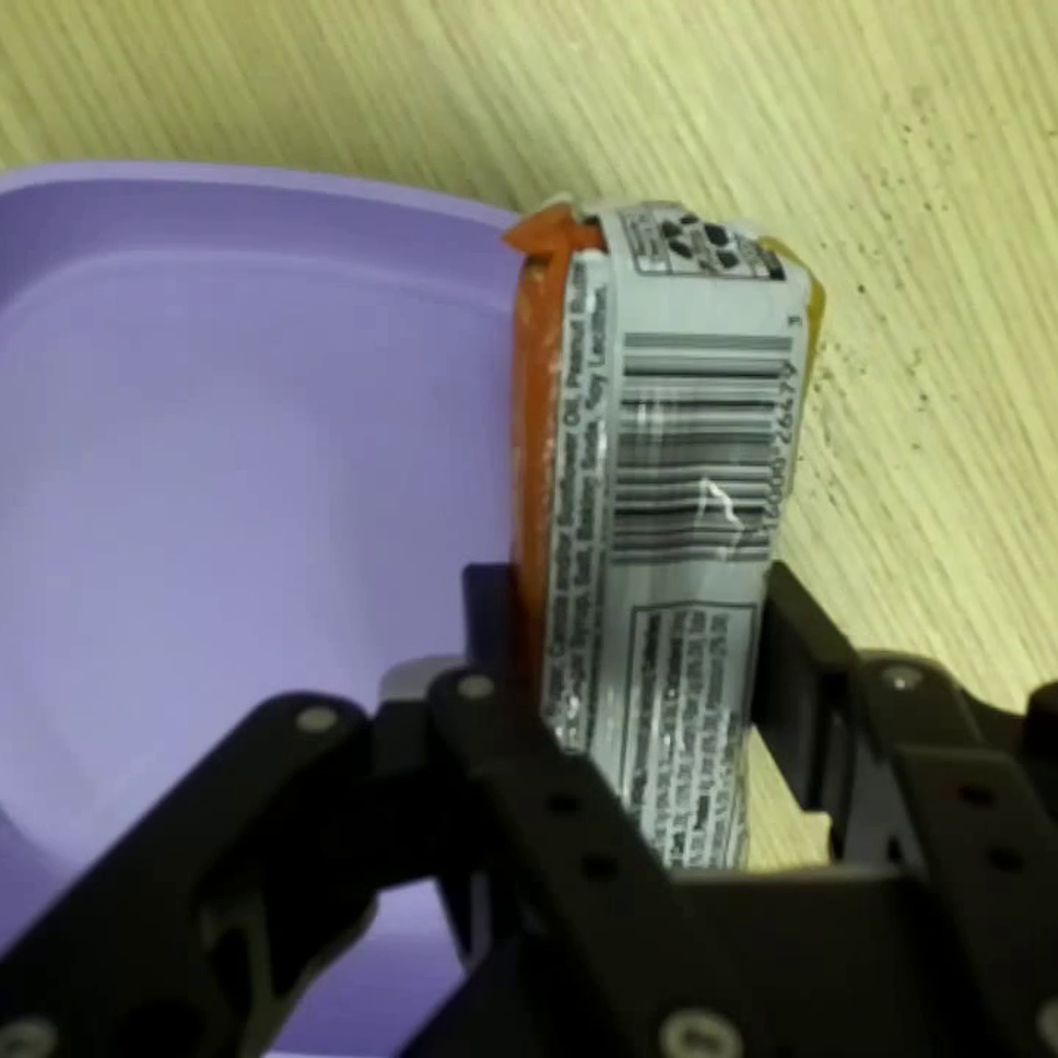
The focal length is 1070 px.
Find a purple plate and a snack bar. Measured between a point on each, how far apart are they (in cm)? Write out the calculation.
Purple plate: pixel (177, 542), depth ~ 24.1 cm
Snack bar: pixel (660, 440), depth ~ 14.9 cm
Offset in the image plane ~ 9.1 cm
Depth offset = 24.1 - 14.9 = 9.2 cm
Straight-line distance = sqrt(offset in the image plane**2 + depth offset**2) = sqrt(9.1**2 + 9.2**2) = 12.9 cm
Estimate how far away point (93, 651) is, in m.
0.247
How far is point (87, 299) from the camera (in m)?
0.232
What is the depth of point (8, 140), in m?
0.228
